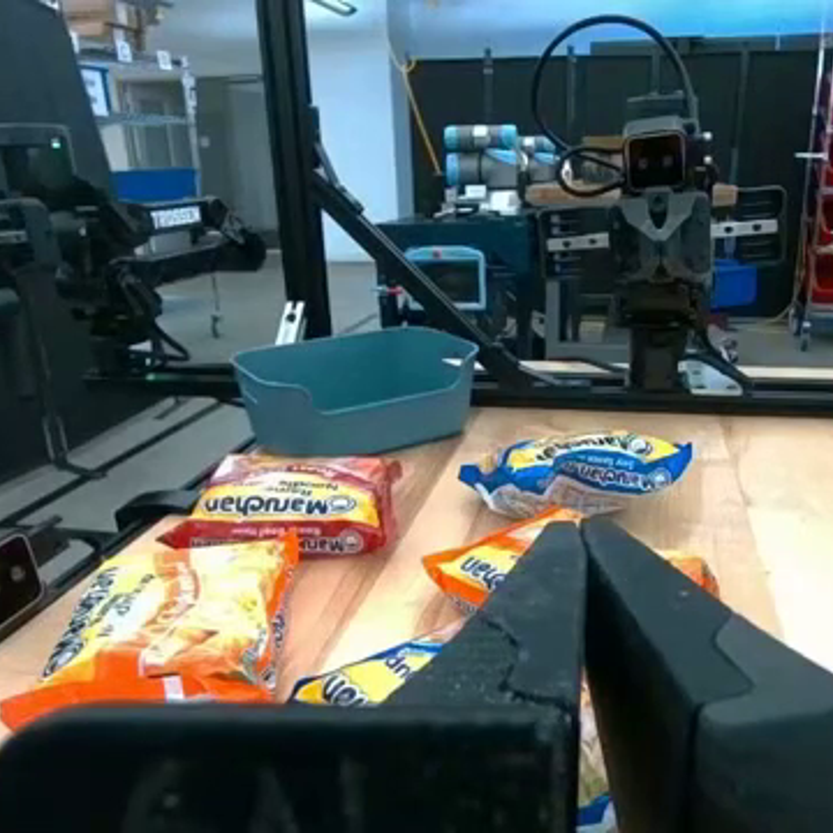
Consider two statements: the orange-red packet at column 320, row 498 is to the right of the blue-and-yellow packet at column 581, row 473, and the orange-red packet at column 320, row 498 is to the left of the blue-and-yellow packet at column 581, row 473. Which statement fails, the first claim or the second claim? the first claim
Should I tell a person facing the camera to turn to their left from the orange-red packet at column 320, row 498 to find the blue-and-yellow packet at column 581, row 473? yes
